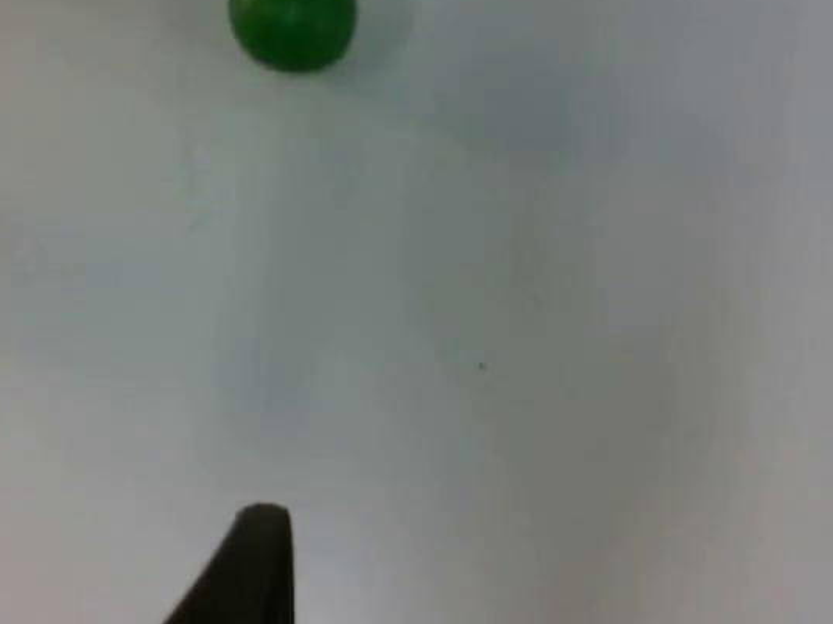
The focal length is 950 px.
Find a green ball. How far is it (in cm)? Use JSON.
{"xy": [290, 8], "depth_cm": 32.4}
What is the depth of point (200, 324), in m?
0.341
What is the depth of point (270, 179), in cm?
35.1
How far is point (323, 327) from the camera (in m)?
0.340
